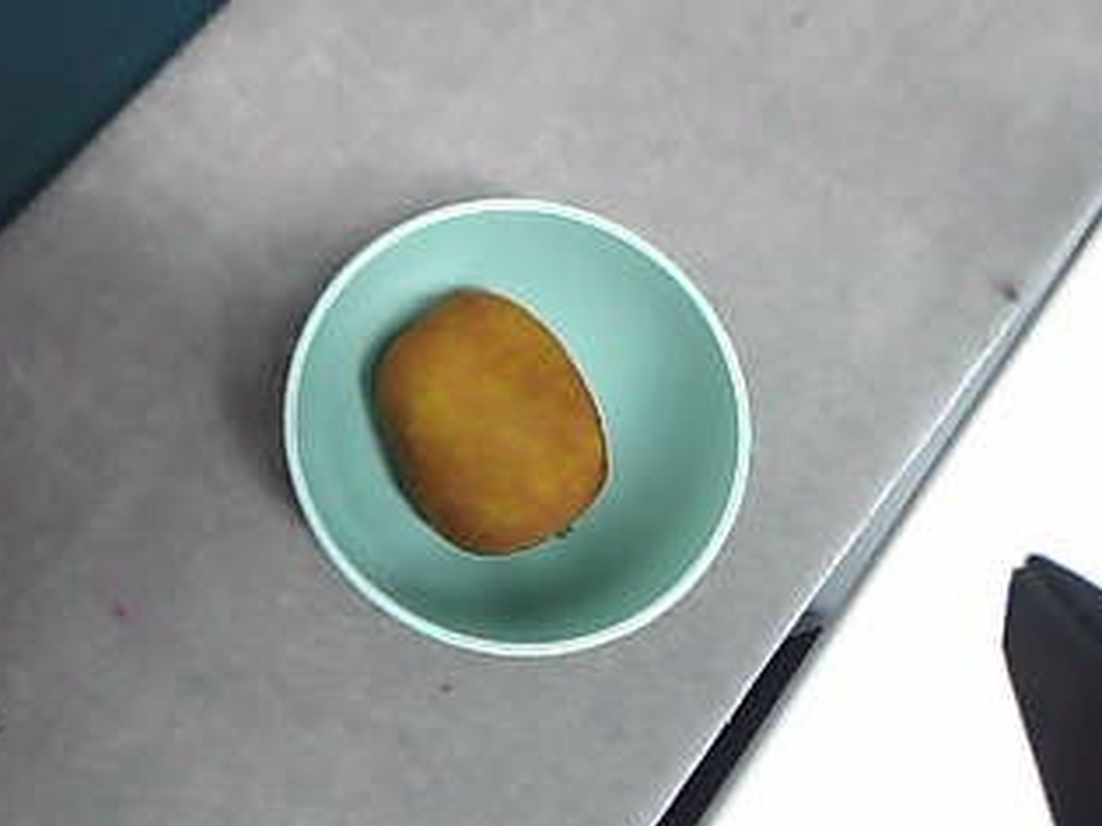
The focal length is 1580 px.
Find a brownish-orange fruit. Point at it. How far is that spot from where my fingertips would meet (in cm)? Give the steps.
Where the fingertips would meet: pixel (438, 608), depth ≈ 12.3 cm
Brownish-orange fruit: pixel (488, 414), depth ≈ 41.9 cm
Ahead = object depth − fingertip depth = 41.9 − 12.3 = 29.6 cm
Right of the fingertips ≈ 1.5 cm
Down from the fingertips ≈ 2.0 cm
Straight-line distance = √(ahead² + right² + down²) = √(29.6² + 1.5² + 2.0²) = 29.7 cm
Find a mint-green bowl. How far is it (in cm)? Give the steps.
Pixel: (652, 348)
Opposite edges: (517, 201), (517, 652)
Apparent size = 652 − 201 = 451 px
True size ≈ 11.9 cm
Distance from the camera = focal length × true size ÷ apparent size = 1580 × 11.9 ÷ 451 = 41.7 cm
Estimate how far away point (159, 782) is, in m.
0.421
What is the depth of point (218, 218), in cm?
48.1
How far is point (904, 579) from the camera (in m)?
0.449
